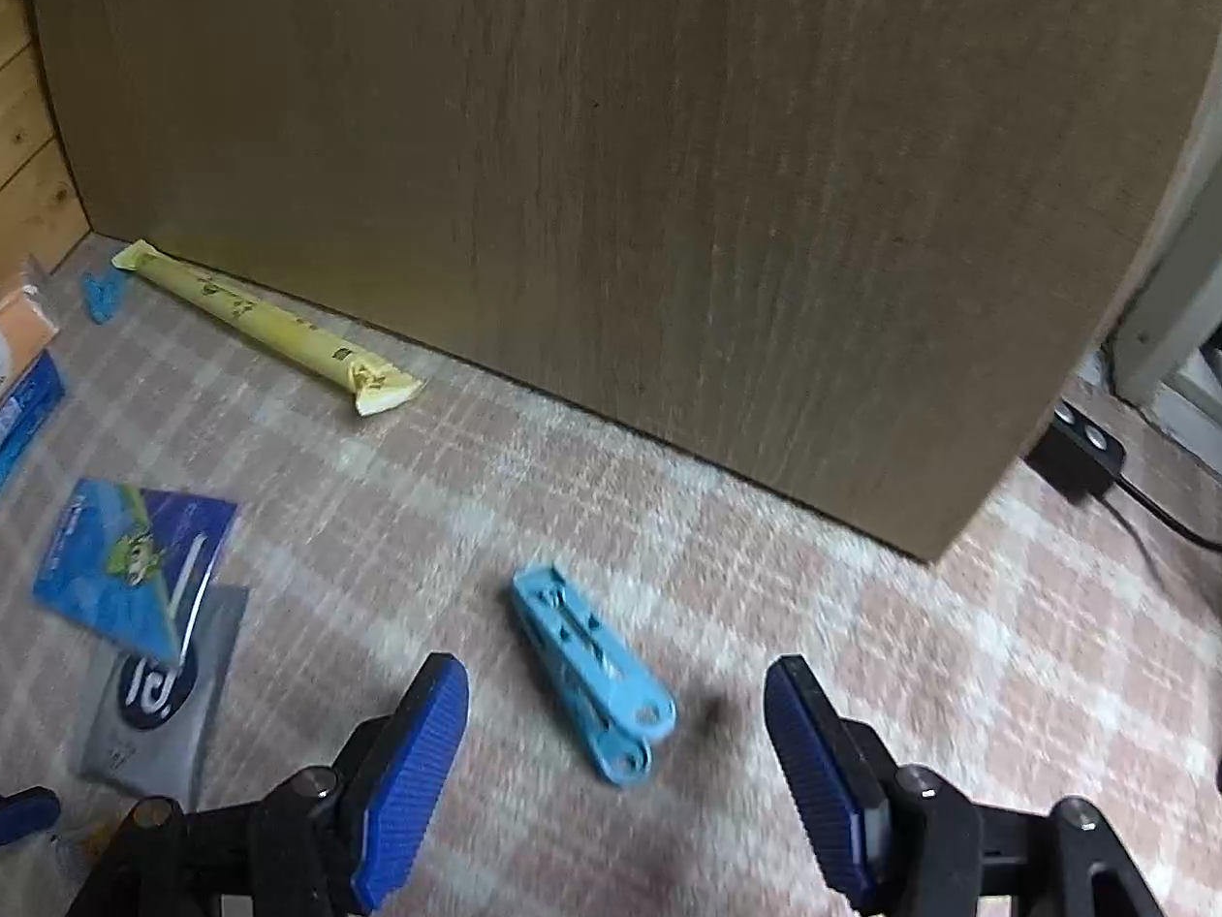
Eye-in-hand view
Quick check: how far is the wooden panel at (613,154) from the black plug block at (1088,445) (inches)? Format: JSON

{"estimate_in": 6.3}

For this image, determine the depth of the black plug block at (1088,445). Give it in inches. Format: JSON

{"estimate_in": 5.6}

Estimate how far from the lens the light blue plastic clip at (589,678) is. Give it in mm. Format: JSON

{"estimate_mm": 118}

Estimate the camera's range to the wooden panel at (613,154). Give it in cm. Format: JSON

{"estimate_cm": 10.8}

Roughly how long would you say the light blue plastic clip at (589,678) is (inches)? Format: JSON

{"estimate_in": 2.2}

